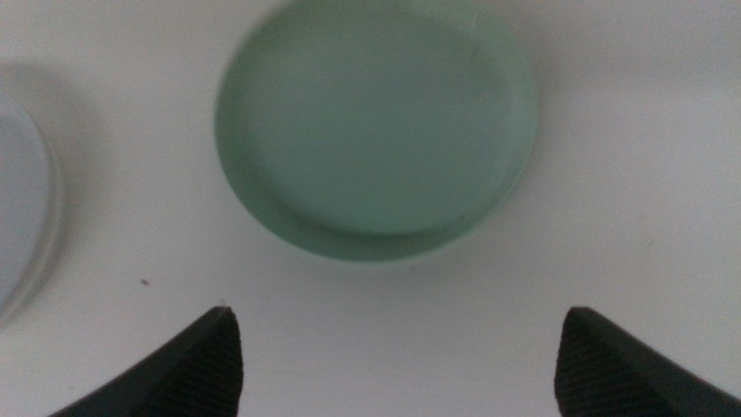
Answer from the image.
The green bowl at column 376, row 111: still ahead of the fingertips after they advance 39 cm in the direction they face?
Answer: no
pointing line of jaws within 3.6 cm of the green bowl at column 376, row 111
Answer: yes
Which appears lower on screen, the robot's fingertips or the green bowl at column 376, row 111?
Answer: the robot's fingertips
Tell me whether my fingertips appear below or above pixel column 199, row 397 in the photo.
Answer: above
